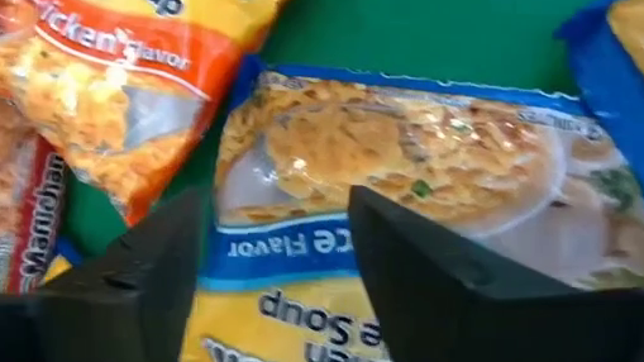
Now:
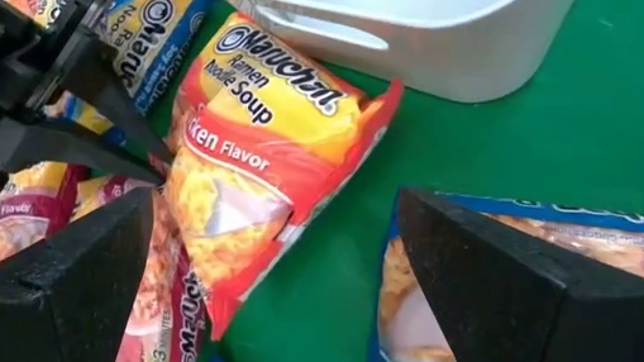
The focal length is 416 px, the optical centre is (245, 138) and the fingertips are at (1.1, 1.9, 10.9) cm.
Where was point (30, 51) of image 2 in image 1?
out of view
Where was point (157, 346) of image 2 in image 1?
out of view
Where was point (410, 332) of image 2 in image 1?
[235, 196]
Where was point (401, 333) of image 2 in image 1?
[228, 198]
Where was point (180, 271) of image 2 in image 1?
[31, 185]
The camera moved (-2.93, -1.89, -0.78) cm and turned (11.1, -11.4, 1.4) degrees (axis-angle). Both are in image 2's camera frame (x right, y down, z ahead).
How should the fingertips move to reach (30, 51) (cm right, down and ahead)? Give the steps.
Same point in image 1: out of view, so can't triangulate
Depth by eye ≈ 20.4 cm
Right of the camera = (x − centre x) × depth / focal length = (30 − 245) × 20.4 / 416 = -10.5 cm
Down from the camera = (y − centre y) × depth / focal length = (51 − 138) × 20.4 / 416 = -4.3 cm
From the fingertips = (right, down, depth) − fingertips = (-10.5, -4.3, 20.4) − (1.1, 1.9, 10.9) = (-11.6, -6.2, 9.5) cm
Between the fingers? no
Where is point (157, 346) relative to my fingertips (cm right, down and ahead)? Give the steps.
Same point in image 1: out of view, so can't triangulate
Depth by eye ≈ 18.8 cm
Right of the camera = (x − centre x) × depth / focal length = (157 − 245) × 18.8 / 416 = -4.0 cm
Down from the camera = (y − centre y) × depth / focal length = (346 − 138) × 18.8 / 416 = 9.4 cm
From the fingertips = (right, down, depth) − fingertips = (-4.0, 9.4, 18.8) − (1.1, 1.9, 10.9) = (-5.1, 7.5, 7.9) cm
Between the fingers? no
